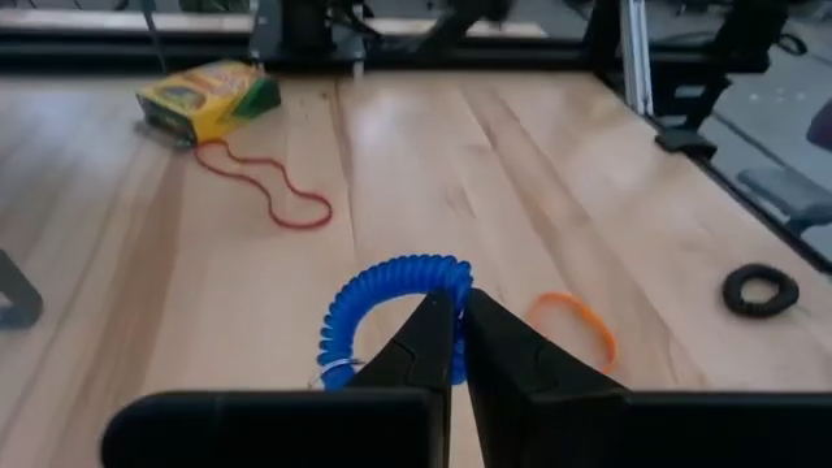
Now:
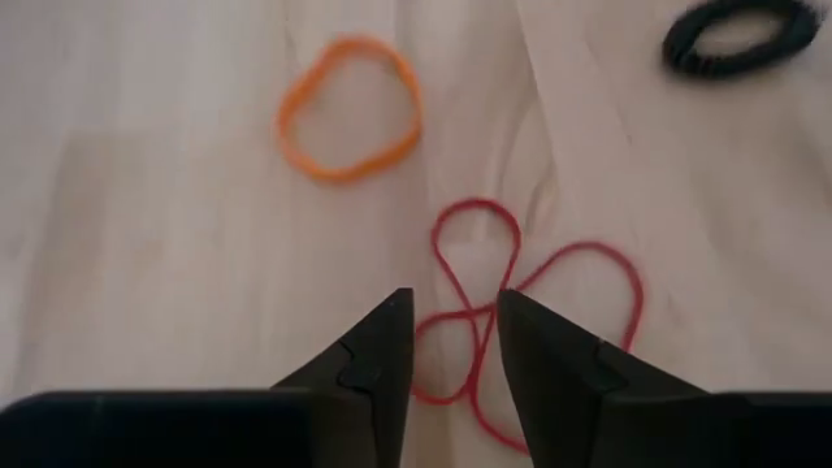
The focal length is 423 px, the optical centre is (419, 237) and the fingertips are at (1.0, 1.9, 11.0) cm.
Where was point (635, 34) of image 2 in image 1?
[700, 286]
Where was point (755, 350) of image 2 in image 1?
out of view
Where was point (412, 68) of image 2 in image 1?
[593, 312]
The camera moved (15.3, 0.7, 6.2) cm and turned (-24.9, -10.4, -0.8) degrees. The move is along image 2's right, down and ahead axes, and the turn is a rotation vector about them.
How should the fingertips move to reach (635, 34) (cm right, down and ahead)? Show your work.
In image 1: (700, 286)
Lens distortion: small
Corrected for the turn = (700, 286) rotated by (24.9, 10.4, 0.8) degrees = (846, 95)
Disparity in x = 846 - 635 = 211 px
Pixels from centre = 846 - 419 = 427 px
Depth = (focal length * move right - pixels from centre * move ahead) / disparity = (423 * 15.3 - 427 * 6.2) / 211 = (6471.9 - 2647.4) / 211 = 3824.5 / 211 = 18.1 cm
Right of the camera ~ 9.4 cm
Down from the camera ~ -8.8 cm
Offset = (right, down, depth) - fingertips = (9.4, -8.8, 18.1) - (1.0, 1.9, 11.0) = (8.4, -10.7, 7.1) cm
Would closing now pinch that exact spot? no
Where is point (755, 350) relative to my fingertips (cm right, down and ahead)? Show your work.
In image 1: out of view, so can't triangulate
Depth ~ 12.8 cm
Right of the camera ~ 10.3 cm
Down from the camera ~ 3.5 cm
Offset = (right, down, depth) - fingertips = (10.3, 3.5, 12.8) - (1.0, 1.9, 11.0) = (9.3, 1.6, 1.8) cm
Would closing now pinch that exact spot? no
